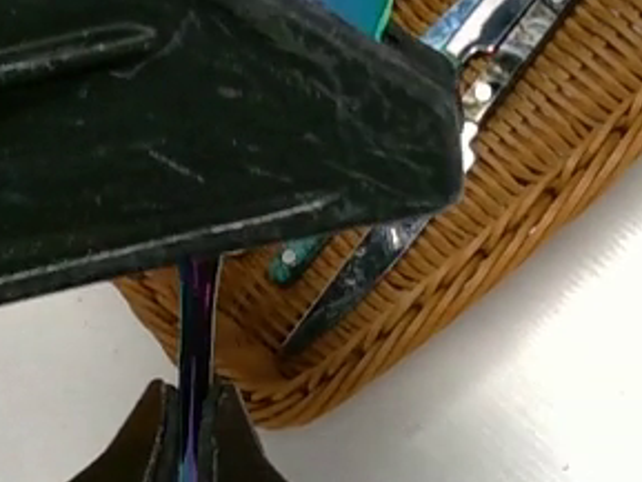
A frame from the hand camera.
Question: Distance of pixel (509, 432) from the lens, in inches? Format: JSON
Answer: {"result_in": 13.2}

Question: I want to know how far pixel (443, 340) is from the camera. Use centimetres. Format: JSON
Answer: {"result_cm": 35.1}

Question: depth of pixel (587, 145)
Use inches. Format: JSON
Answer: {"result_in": 11.6}

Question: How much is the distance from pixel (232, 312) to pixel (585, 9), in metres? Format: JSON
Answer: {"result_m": 0.186}

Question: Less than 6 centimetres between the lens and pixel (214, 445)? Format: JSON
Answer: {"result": false}

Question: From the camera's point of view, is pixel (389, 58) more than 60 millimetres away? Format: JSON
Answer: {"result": true}

